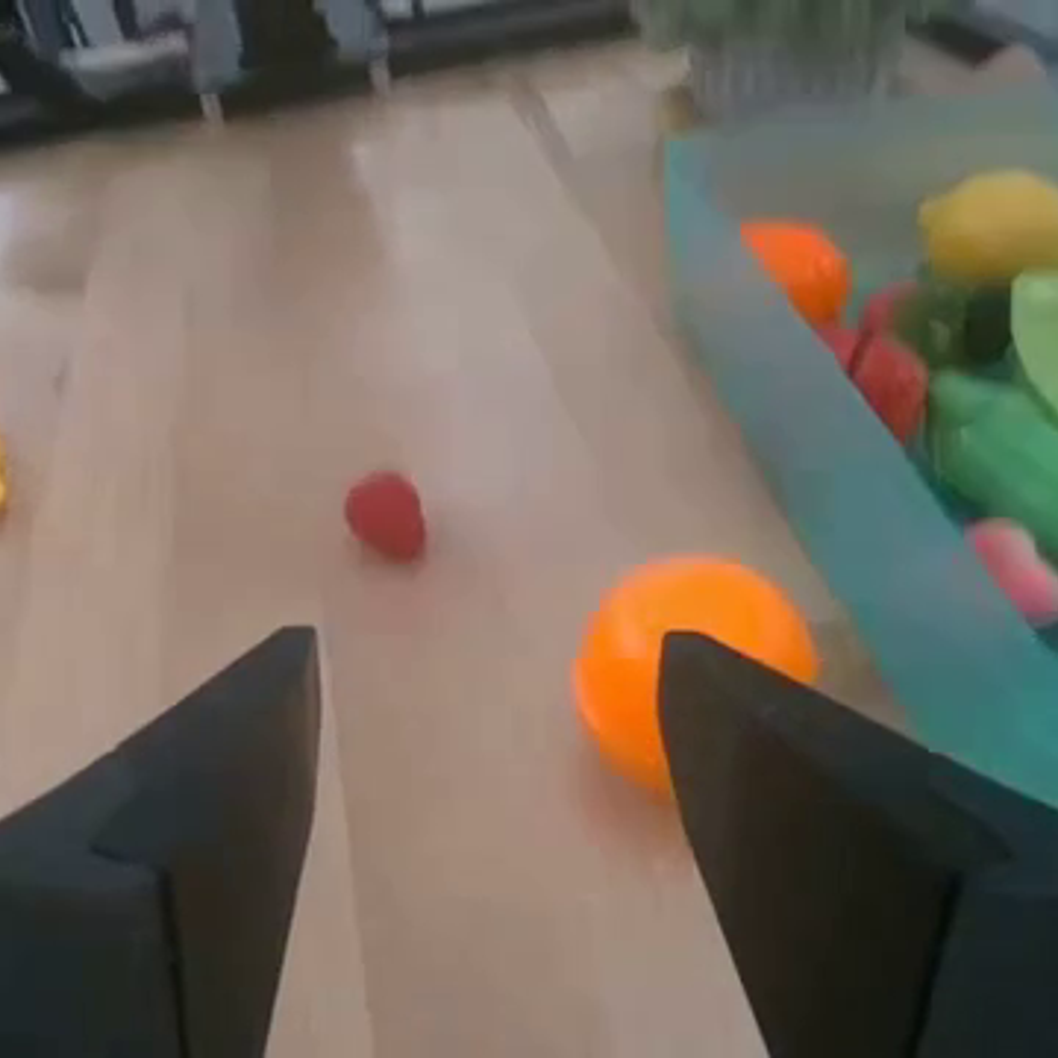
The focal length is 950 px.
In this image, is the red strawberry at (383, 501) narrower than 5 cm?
Yep.

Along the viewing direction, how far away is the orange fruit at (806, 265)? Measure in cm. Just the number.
32.1

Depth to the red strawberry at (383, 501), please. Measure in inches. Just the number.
11.5

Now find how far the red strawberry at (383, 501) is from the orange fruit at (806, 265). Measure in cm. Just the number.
16.7

